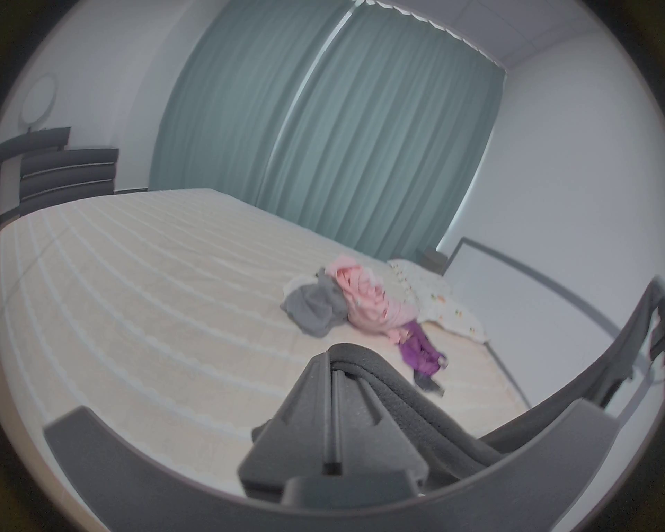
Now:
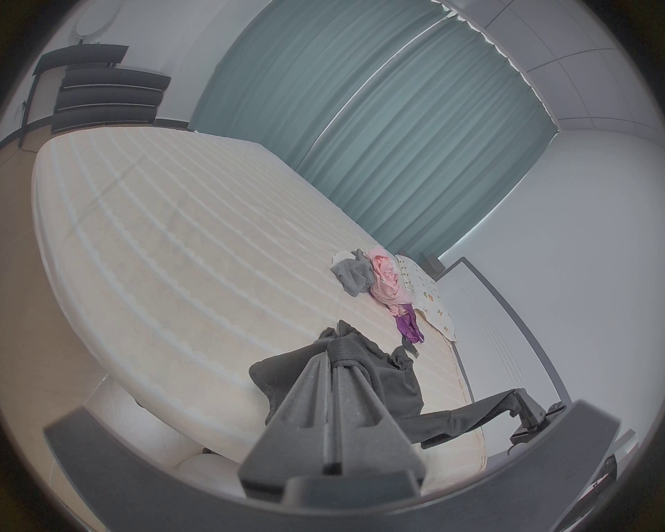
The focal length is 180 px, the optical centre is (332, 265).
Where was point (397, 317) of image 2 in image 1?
[400, 344]
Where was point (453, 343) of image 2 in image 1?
[486, 344]
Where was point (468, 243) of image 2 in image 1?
[463, 221]
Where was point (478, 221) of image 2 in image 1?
[464, 195]
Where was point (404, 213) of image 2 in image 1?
[382, 213]
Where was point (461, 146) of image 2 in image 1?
[418, 123]
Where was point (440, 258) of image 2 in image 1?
[438, 248]
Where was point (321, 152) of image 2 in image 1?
[276, 178]
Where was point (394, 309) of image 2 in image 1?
[393, 335]
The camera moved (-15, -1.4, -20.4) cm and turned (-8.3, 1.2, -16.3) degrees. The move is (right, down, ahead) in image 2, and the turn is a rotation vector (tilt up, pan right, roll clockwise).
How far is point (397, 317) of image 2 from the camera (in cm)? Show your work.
In image 1: (400, 344)
Lens distortion: too large to triangulate
Depth by eye ~ 72.8 cm
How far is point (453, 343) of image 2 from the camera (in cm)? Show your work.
In image 1: (486, 344)
Lens distortion: too large to triangulate
Depth by eye ~ 96.8 cm
